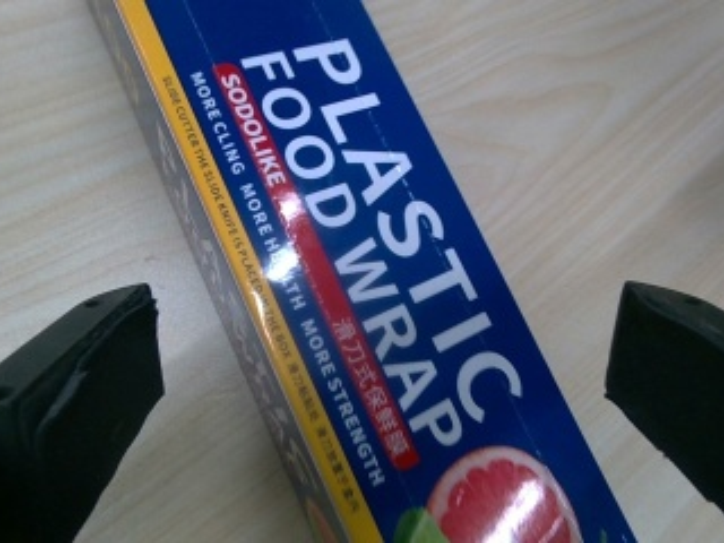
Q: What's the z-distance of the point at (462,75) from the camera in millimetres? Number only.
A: 180
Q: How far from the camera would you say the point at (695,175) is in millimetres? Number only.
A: 202
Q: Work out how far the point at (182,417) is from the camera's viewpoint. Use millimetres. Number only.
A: 125
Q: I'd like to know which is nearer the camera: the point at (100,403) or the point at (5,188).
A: point at (100,403)
